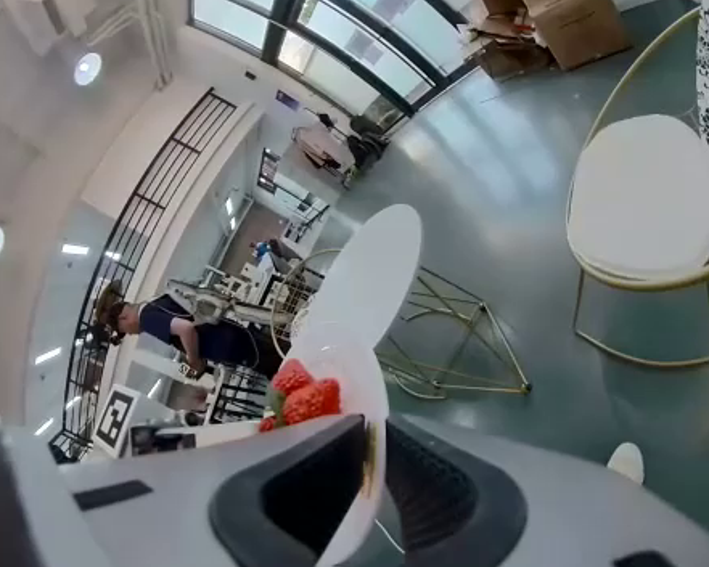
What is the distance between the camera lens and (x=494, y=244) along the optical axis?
1092 millimetres

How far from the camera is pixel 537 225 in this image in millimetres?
914

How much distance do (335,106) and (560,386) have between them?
485.2cm

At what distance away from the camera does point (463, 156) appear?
5.673 ft

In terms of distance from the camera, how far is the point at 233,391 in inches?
105.50

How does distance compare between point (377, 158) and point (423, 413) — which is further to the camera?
point (377, 158)

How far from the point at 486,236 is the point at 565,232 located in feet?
1.381

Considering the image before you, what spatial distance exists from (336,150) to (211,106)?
2843mm

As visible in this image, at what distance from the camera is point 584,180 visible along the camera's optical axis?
0.376m

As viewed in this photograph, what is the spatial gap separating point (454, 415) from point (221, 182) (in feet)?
18.480

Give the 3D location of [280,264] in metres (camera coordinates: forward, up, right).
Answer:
(2.221, 0.182, -0.685)

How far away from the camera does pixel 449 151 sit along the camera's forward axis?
1.983 m

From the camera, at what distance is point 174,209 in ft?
12.622

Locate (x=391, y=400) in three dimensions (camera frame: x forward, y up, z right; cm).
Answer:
(118.0, -61.9, 18.9)

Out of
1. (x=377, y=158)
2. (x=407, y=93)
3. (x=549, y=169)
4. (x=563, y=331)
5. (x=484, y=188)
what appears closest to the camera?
(x=563, y=331)

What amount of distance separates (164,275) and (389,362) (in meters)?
4.659

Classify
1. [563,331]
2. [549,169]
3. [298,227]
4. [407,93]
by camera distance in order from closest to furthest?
[563,331]
[549,169]
[407,93]
[298,227]

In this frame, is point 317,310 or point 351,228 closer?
point 317,310

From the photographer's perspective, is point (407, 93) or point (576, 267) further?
point (407, 93)

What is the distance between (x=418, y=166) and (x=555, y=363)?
2364 mm

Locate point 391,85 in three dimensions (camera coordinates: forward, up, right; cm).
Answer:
(310.0, 298.2, 49.6)

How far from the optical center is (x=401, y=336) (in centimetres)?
137.5

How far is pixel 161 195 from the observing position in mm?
3802
